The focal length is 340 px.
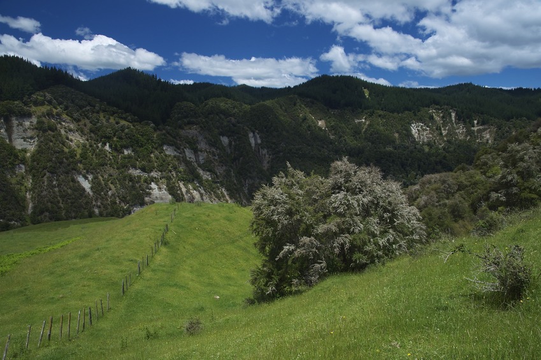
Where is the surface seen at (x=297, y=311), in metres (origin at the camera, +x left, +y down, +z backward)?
(-1.39, 6.69, -17.14)

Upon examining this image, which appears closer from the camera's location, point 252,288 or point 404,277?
point 404,277

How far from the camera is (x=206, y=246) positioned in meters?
55.0

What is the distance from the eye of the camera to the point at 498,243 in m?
16.2

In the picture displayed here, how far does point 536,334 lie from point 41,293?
136 ft

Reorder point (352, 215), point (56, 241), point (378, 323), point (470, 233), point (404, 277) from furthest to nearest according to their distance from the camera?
point (56, 241) → point (352, 215) → point (470, 233) → point (404, 277) → point (378, 323)

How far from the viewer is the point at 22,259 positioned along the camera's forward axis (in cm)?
4831

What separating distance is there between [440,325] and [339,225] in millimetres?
18121

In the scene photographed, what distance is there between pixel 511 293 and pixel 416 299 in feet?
10.2

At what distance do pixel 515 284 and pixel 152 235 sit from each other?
4867cm

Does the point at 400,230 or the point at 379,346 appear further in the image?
the point at 400,230

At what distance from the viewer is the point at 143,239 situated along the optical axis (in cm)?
4938

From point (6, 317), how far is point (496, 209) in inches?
2433

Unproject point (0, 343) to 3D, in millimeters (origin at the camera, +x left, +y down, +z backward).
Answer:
(18981, 11465, -23750)

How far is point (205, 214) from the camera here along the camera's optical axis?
64438 millimetres

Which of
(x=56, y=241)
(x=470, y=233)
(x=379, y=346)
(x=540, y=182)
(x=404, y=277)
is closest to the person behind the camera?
(x=379, y=346)

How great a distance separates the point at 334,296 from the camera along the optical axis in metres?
17.9

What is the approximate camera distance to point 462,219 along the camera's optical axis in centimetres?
5678

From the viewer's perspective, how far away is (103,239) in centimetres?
5197

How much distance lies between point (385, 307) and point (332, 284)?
11337 millimetres

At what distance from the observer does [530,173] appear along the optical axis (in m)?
44.4

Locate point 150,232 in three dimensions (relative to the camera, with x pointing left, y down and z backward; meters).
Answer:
(18.43, 8.09, -51.88)

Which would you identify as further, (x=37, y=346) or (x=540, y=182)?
(x=540, y=182)
